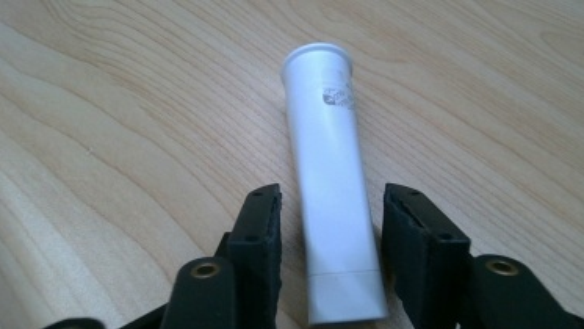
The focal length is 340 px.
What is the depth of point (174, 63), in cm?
14.8
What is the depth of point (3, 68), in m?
0.15
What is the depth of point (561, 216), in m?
0.12
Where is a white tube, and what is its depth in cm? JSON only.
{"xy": [346, 290], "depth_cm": 8.5}
